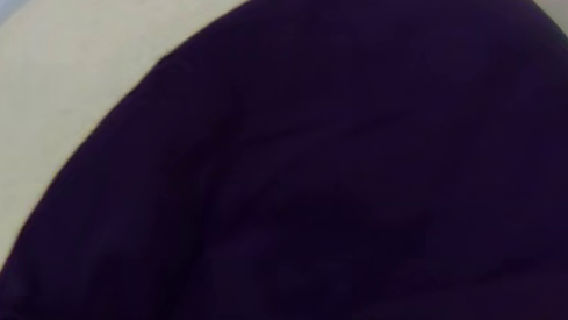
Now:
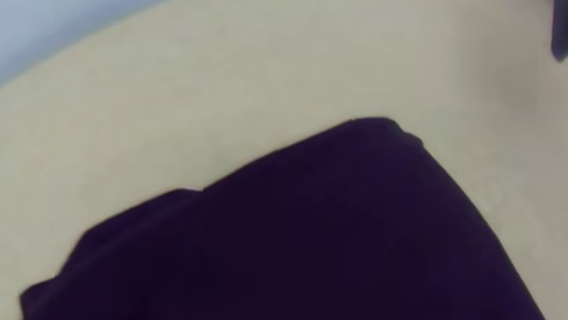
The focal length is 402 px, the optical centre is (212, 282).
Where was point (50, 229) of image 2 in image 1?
[113, 87]
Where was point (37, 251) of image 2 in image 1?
[102, 110]
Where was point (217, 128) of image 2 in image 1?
out of view
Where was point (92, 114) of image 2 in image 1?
out of view
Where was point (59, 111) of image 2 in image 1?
out of view
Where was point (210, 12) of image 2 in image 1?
out of view
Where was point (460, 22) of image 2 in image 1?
out of view
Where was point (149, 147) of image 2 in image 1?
out of view
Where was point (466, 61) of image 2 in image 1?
out of view
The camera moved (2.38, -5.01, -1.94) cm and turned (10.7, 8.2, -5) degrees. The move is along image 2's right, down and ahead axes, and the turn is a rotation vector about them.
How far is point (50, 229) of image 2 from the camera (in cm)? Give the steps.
Match in image 1: (113, 87)
Lens distortion: too large to triangulate
Depth ≈ 25.5 cm
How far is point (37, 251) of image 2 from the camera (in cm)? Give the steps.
Match in image 1: (102, 110)
Lens distortion: too large to triangulate
Depth ≈ 25.1 cm
